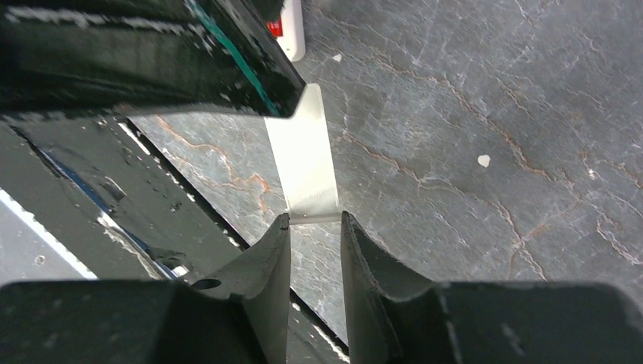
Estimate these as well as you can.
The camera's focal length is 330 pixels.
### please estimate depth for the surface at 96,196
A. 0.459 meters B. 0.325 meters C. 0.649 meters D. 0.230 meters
D.

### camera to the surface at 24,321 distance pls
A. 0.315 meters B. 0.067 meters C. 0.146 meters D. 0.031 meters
D.

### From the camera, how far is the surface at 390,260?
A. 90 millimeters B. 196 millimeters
A.

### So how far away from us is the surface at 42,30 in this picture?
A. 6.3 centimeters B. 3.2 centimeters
A.

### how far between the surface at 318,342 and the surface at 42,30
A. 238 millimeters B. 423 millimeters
A.

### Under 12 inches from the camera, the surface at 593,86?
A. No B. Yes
B.

